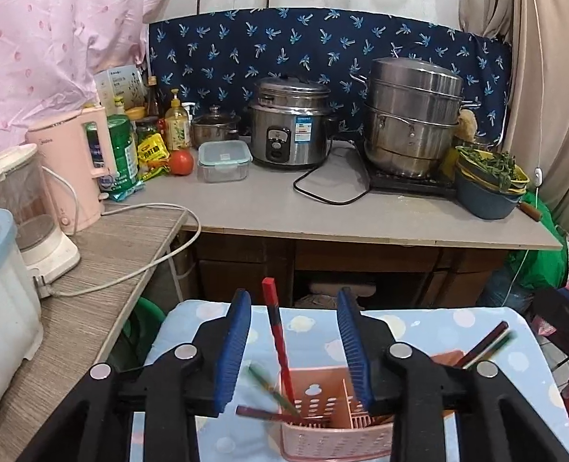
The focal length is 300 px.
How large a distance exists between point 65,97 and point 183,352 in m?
0.858

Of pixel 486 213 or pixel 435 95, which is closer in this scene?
pixel 435 95

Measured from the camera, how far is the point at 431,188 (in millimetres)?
773

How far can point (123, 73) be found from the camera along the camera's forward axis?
845 mm

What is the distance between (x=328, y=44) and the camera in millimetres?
885

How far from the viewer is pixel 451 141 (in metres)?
0.753

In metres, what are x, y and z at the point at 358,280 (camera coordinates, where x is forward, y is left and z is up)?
(1.159, -0.299, -0.201)

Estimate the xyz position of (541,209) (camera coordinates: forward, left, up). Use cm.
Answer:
(86.3, -104.6, 7.2)

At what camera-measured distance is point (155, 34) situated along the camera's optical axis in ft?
2.910

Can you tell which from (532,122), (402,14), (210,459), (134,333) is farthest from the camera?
(402,14)

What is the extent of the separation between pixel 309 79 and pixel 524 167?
896mm

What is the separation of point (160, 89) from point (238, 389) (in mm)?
1109

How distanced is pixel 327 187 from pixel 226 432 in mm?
648

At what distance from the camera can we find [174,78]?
100.8cm

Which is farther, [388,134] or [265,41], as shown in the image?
[265,41]

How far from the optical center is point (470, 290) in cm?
86.9

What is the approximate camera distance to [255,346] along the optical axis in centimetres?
42.7

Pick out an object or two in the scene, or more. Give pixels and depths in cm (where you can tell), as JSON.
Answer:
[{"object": "blurred green chopstick", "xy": [266, 385]}, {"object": "red chopstick", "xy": [276, 329], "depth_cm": 21.4}, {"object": "side counter", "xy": [110, 253], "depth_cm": 48.6}, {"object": "pink perforated utensil holder", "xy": [325, 435], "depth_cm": 20.4}, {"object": "blue dish bin", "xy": [5, 236]}, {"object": "dotted blue cloth", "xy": [508, 368]}]
